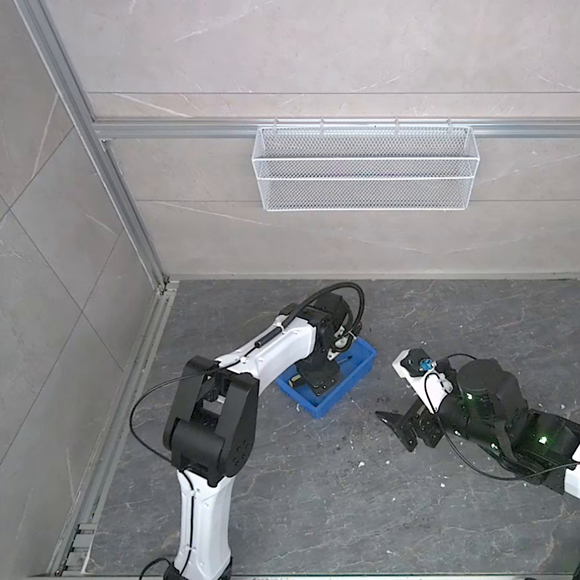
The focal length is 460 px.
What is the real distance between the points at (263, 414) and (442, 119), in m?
0.714
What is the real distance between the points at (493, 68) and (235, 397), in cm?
76.1
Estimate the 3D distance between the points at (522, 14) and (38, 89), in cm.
86.1
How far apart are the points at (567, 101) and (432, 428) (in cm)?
70.8
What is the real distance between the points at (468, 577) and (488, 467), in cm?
20.1
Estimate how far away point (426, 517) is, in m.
0.846
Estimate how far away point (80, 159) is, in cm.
94.7
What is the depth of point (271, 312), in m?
1.163
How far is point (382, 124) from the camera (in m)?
0.915
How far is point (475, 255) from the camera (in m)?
1.216
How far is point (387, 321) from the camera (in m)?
1.143
